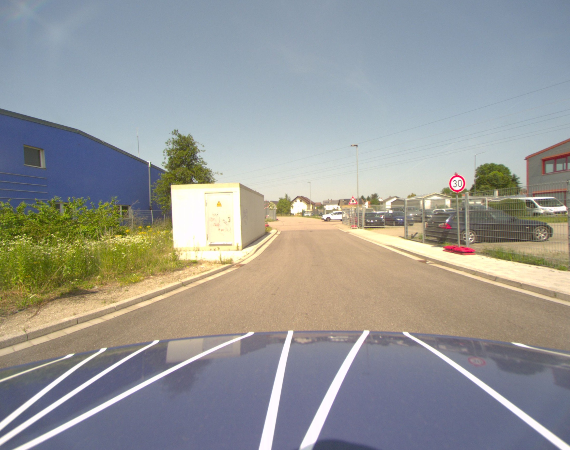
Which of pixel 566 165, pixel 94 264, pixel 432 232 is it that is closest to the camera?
pixel 94 264

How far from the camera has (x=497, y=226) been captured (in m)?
6.39

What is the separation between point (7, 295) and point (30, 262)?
2.28 feet

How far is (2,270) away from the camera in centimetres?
470

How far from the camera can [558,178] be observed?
2009 centimetres

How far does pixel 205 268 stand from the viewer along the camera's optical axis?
7.37 m

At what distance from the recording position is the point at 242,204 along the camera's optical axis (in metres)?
10.1

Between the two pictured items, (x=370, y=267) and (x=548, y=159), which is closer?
(x=370, y=267)

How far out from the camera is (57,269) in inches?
211

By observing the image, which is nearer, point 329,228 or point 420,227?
point 420,227

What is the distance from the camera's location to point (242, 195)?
33.2 feet

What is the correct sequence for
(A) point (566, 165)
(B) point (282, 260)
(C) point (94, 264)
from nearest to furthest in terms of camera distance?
(C) point (94, 264) → (B) point (282, 260) → (A) point (566, 165)

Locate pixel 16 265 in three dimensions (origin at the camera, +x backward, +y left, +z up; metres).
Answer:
(-4.55, 5.23, -0.78)

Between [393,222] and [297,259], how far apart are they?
14.4m

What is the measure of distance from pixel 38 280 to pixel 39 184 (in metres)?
13.3

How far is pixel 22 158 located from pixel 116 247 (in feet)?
42.2

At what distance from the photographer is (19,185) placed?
500 inches

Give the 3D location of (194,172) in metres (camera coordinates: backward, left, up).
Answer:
(-22.04, 8.74, 5.13)

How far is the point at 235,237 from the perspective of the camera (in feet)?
31.6

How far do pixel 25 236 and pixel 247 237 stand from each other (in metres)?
8.19

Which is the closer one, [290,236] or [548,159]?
[290,236]

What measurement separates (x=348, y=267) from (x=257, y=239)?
7.28 meters

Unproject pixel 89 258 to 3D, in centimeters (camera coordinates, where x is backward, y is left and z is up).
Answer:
(-619, 523, -89)
